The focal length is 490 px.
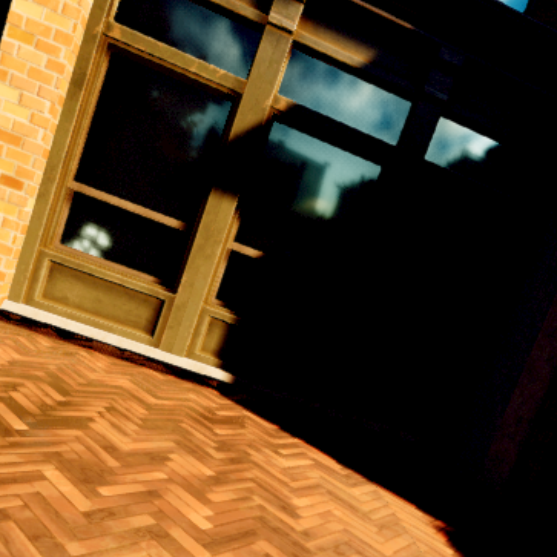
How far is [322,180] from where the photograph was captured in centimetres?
485

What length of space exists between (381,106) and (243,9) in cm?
146

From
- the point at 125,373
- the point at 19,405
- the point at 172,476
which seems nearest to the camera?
the point at 172,476

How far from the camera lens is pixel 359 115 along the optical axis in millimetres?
4877

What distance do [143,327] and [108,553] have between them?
3.08 metres

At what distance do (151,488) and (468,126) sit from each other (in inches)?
172

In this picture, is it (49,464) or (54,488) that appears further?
(49,464)

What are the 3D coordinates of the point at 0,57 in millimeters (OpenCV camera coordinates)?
(-2201, -1703, 4280)

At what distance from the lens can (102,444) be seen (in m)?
2.58

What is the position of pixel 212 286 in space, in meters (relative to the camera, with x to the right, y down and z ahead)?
(-0.62, 0.10, 4.70)

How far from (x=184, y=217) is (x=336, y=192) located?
145 cm

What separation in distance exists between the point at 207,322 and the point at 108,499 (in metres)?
2.70

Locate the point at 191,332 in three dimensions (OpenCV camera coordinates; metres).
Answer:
(-0.82, 0.53, 4.60)

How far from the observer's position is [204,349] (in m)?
4.70

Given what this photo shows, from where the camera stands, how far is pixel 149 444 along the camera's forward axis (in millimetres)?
2796

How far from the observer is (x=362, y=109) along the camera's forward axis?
4.88 meters

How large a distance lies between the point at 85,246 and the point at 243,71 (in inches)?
84.0

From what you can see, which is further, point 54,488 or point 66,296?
point 66,296

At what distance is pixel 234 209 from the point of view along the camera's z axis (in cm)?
463

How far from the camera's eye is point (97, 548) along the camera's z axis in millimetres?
1674

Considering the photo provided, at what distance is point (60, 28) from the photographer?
170 inches

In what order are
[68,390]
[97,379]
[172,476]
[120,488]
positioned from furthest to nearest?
[97,379]
[68,390]
[172,476]
[120,488]

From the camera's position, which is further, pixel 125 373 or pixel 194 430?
pixel 125 373
